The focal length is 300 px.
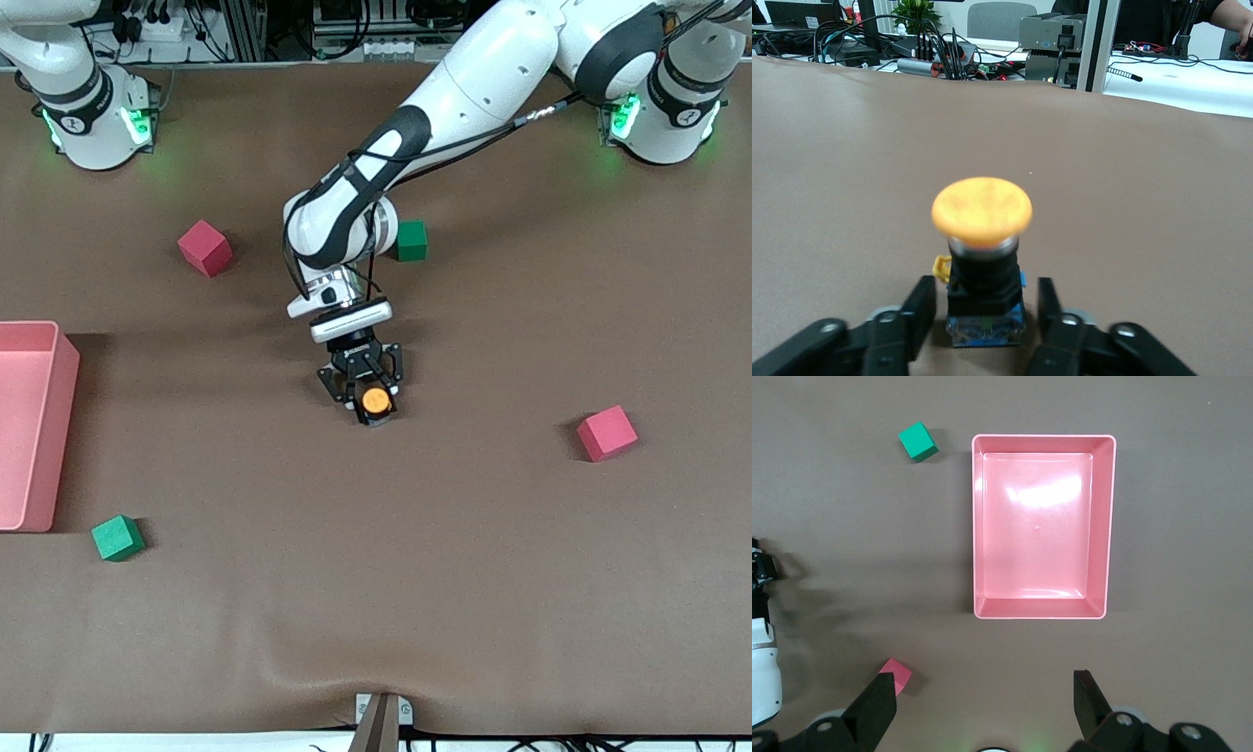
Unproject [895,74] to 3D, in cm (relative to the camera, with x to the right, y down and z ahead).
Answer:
(-22.3, -23.8, 61.6)

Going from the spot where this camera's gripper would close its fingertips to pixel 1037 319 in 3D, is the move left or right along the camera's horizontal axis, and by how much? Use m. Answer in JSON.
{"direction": "right", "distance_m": 0.027}

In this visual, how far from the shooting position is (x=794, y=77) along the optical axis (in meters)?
0.585

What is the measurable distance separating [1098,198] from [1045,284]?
0.126 metres

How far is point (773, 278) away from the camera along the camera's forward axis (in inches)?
6.92

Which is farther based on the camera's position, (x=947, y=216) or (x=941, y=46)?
(x=941, y=46)

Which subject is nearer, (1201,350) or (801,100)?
(1201,350)

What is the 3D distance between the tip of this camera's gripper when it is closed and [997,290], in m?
0.047

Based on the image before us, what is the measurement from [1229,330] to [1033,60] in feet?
1.865

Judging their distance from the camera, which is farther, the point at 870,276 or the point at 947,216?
the point at 870,276

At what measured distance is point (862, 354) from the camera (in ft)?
0.332

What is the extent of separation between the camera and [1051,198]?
10.02 inches

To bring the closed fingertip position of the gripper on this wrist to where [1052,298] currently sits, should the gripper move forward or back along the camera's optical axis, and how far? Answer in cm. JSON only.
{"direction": "back", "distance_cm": 2.6}

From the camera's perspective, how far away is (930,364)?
0.138 meters

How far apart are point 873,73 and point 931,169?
0.452 meters

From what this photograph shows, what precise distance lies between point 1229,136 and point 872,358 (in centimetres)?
45.1

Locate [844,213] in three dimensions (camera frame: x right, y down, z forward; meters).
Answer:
(-0.122, 0.017, 0.229)

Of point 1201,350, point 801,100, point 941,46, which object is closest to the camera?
point 1201,350

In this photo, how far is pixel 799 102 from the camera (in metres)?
0.454

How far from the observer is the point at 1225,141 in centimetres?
36.8

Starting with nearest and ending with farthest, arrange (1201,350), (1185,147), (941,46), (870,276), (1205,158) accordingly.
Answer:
(1201,350) < (870,276) < (1205,158) < (1185,147) < (941,46)

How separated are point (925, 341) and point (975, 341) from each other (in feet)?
0.089

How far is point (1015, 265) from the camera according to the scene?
0.127 m

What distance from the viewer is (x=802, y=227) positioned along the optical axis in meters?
0.214

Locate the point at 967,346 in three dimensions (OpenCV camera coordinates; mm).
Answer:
(-18, 74, 144)

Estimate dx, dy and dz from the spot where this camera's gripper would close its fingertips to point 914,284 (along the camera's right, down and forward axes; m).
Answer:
(-0.042, -0.008, 0.011)

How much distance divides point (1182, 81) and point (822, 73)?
77.5 centimetres
